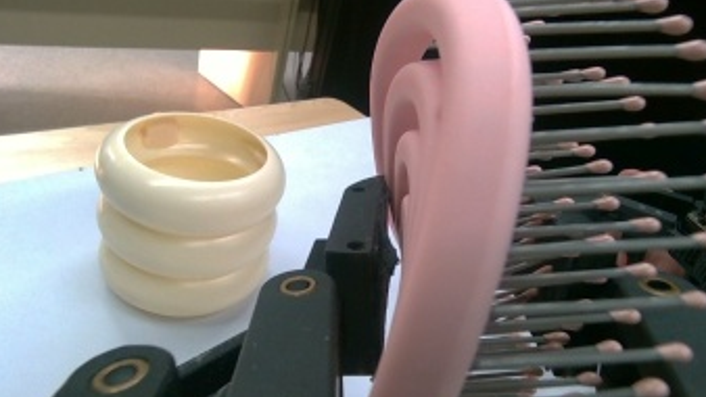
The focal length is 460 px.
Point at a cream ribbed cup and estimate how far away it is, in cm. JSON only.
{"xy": [209, 264], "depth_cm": 26.0}
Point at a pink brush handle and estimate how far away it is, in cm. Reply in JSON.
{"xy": [466, 197], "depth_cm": 4.7}
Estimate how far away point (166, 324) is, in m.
0.276
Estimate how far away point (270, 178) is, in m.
0.266
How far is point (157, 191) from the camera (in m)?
0.230
